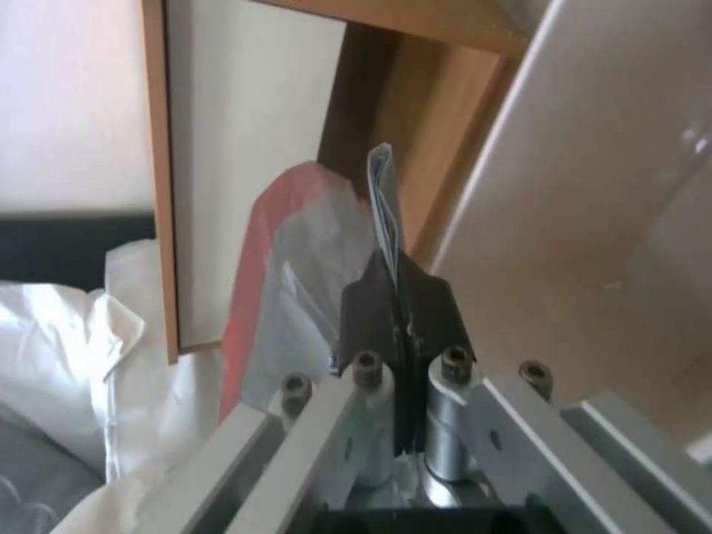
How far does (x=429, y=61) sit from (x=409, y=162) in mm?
120

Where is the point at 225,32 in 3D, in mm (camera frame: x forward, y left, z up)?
(295, 108, 145)

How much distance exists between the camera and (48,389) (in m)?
0.587

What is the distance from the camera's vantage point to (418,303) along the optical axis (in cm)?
11.7

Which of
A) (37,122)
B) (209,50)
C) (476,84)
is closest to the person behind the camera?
(209,50)

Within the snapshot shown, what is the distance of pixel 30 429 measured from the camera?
586mm

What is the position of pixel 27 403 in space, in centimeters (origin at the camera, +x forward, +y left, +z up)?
(58.3, 53.8, -16.8)

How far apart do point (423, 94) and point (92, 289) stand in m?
0.665

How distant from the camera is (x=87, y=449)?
62.0 cm

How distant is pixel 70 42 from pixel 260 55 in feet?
1.360

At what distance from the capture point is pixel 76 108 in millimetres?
579

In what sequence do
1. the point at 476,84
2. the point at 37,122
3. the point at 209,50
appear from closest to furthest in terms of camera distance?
the point at 209,50, the point at 476,84, the point at 37,122

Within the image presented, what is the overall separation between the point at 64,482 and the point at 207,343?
0.967 ft

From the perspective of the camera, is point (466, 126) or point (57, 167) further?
point (57, 167)

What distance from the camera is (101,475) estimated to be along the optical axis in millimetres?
629

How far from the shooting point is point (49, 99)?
55.8cm

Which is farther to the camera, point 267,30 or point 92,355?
point 92,355

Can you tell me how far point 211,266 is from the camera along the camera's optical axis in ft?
1.445

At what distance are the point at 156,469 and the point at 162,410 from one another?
8.9cm

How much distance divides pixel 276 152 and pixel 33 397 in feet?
1.801

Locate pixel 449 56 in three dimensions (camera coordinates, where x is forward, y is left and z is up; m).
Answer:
(0.508, -0.131, 0.223)

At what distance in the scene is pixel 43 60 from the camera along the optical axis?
0.527 meters

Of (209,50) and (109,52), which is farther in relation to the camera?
(109,52)
